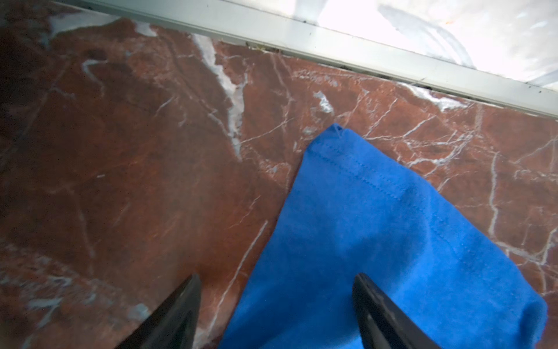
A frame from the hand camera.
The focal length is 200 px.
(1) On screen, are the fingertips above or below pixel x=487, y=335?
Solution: The fingertips appear above pixel x=487, y=335 in the picture.
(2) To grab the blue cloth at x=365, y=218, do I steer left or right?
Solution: Right, that's it.
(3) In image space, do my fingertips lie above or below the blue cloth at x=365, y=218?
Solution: In the photo, the fingertips are below the blue cloth at x=365, y=218.
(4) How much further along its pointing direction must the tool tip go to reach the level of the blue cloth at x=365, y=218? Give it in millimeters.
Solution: Still 28 mm.
